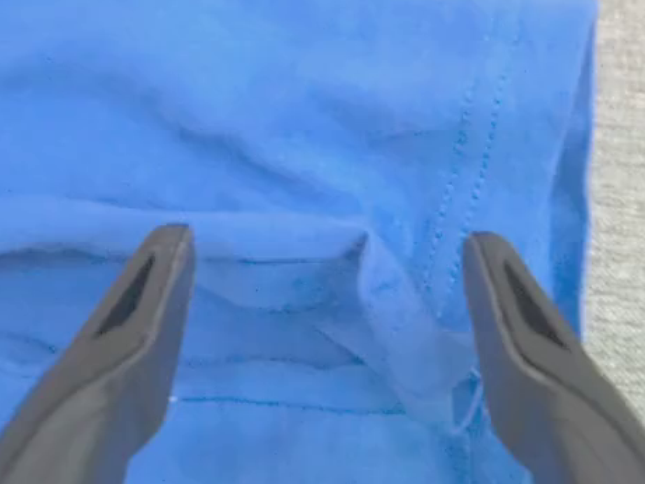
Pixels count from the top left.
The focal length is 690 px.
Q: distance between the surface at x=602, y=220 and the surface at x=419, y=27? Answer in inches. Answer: I get 2.1 inches.
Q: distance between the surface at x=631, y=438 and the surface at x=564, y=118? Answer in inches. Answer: I get 2.9 inches.
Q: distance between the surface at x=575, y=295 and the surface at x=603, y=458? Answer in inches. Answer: I get 2.5 inches.
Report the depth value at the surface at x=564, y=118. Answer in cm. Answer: Roughly 13.3 centimeters from the viewpoint.
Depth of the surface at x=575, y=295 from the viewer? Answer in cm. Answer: Somewhere near 13.1 centimeters.
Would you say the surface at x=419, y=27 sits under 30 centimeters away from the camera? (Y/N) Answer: Y.
